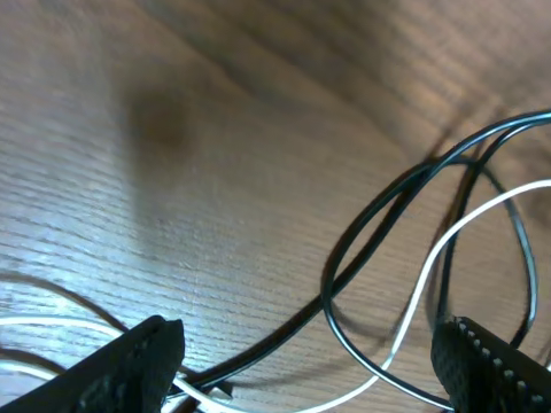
How much distance lies between point x=223, y=108 and point x=331, y=247, point to point in centimeters? -> About 8.0 centimetres.
Depth estimate for point x=504, y=101, please. (Unit: centimeters) -> About 19.3 centimetres.
Could you estimate how far point x=505, y=92 is from the camera in centimeters? -> About 19.3 centimetres.
Quick one: depth of point x=312, y=48 in centimeters? -> About 16.1 centimetres.
